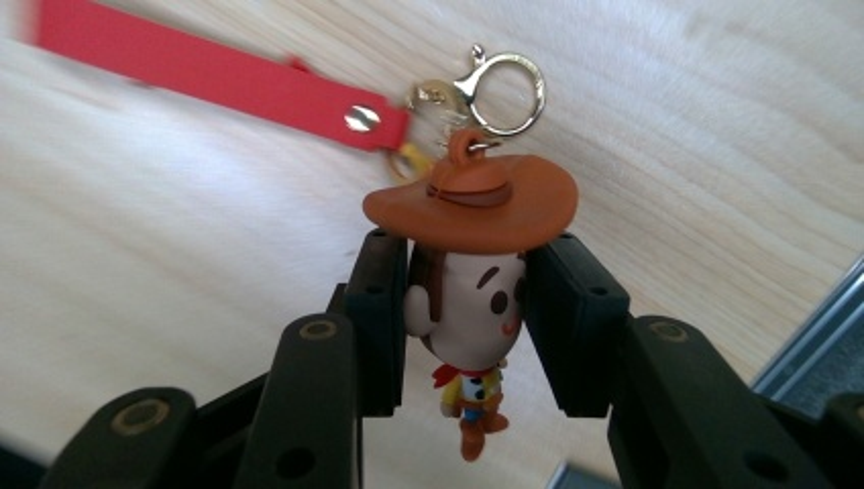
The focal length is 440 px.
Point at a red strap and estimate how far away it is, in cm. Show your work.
Location: (106, 37)
Opposite edges: (212, 101), (229, 48)
Span in the image = sqrt((229 - 212)^2 + (101 - 48)^2) = 56 px
Actual span: about 1.5 cm
Depth = focal length * actual span / span in the image = 440 * 1.5 / 56 = 11.8 cm
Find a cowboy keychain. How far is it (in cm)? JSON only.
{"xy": [471, 247], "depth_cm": 8.2}
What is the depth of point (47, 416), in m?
0.16
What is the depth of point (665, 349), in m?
0.07
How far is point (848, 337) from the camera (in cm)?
14.7
